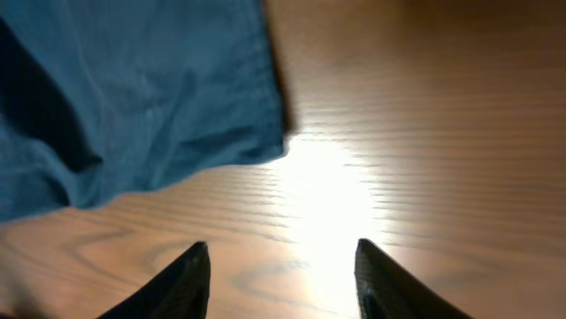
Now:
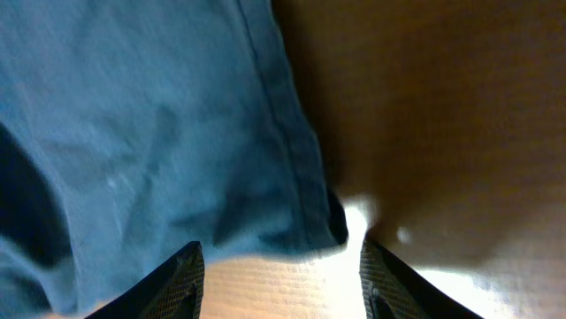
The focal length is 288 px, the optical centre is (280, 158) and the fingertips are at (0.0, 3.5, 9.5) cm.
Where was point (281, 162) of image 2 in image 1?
[256, 113]
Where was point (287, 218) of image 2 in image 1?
[255, 142]
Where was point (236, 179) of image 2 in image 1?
[227, 120]
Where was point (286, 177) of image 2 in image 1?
[257, 121]
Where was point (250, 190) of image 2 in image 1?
[235, 126]
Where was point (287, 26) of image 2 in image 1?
[272, 47]
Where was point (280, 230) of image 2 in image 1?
[250, 148]
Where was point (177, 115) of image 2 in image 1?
[196, 78]
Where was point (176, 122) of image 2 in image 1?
[194, 82]
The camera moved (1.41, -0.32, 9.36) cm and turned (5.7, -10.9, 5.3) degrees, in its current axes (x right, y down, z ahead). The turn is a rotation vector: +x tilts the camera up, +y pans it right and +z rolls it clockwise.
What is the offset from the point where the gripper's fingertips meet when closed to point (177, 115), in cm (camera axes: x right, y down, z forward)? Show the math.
In image 1: (196, 78)
Lens distortion: small
With the camera's turn undone = (196, 78) rotated by (-5.7, 10.9, -5.3) degrees = (249, 116)
Disparity in x = 249 - 177 = 72 px
Pixels from centre = 249 - 280 = -31 px
Depth = (focal length · move right - pixels from centre · move ahead) / disparity = (288 · 1.41 - (-31) · 9.36) / 72 = (406.08 - (-290.16)) / 72 = 696.24 / 72 = 9.7 cm
Right of the camera = (x - centre x) · depth / focal length = (177 - 280) · 9.7 / 288 = -3.5 cm
Down from the camera = (y - centre y) · depth / focal length = (115 - 158) · 9.7 / 288 = -1.4 cm
Offset = (right, down, depth) - fingertips = (-3.5, -1.4, 9.7) - (0.0, 3.5, 9.5) = (-3.5, -4.9, 0.2) cm
Is that point where the fingertips would close? no
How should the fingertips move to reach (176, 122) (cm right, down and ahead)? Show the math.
In image 1: (194, 82)
Lens distortion: small
With the camera's turn undone = (194, 82) rotated by (-5.7, 10.9, -5.3) degrees = (247, 120)
Disparity in x = 247 - 176 = 71 px
Pixels from centre = 247 - 280 = -33 px
Depth = (focal length · move right - pixels from centre · move ahead) / disparity = (288 · 1.41 - (-33) · 9.36) / 71 = (406.08 - (-308.88)) / 71 = 714.96 / 71 = 10.1 cm
Right of the camera = (x - centre x) · depth / focal length = (176 - 280) · 10.1 / 288 = -3.6 cm
Down from the camera = (y - centre y) · depth / focal length = (122 - 158) · 10.1 / 288 = -1.3 cm
Offset = (right, down, depth) - fingertips = (-3.6, -1.3, 10.1) - (0.0, 3.5, 9.5) = (-3.6, -4.8, 0.6) cm
Is that point where the fingertips would close? no
